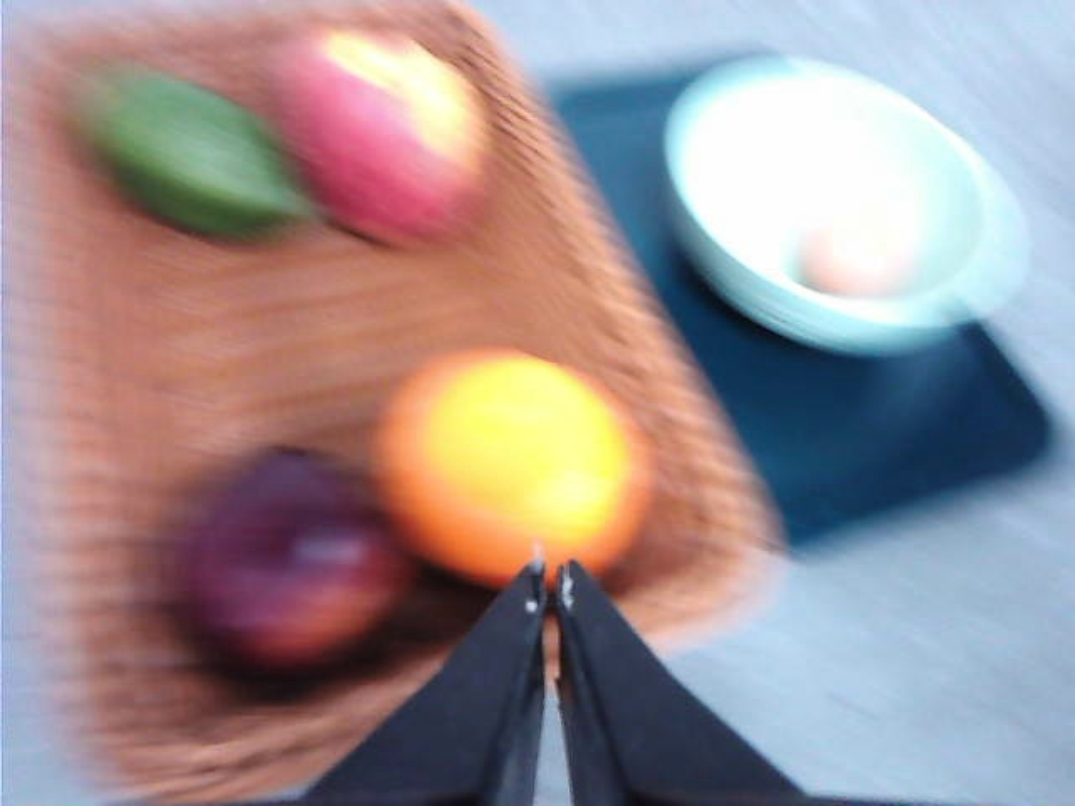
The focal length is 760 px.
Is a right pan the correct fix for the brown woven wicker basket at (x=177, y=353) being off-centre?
No.
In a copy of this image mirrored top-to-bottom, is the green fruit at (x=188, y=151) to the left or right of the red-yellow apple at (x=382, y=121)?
Left.
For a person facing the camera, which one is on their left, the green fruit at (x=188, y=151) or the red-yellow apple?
The red-yellow apple.
